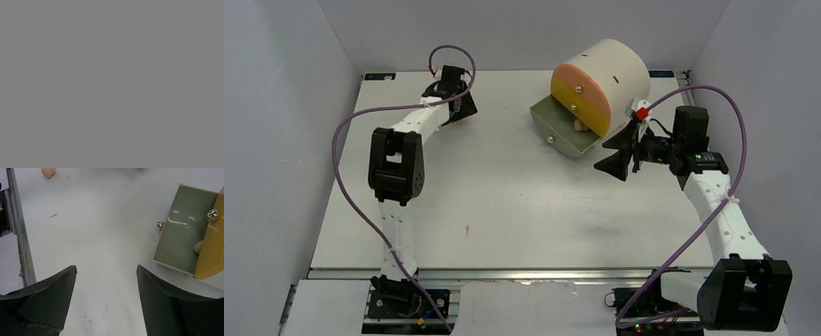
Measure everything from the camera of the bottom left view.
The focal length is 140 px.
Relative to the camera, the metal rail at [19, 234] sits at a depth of four hundred fifty-nine millimetres.
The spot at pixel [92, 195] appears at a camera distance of four hundred eighty-four millimetres.
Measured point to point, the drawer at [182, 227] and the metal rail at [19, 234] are five hundred eighteen millimetres apart.
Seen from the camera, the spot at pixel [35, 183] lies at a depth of five hundred forty-eight millimetres.
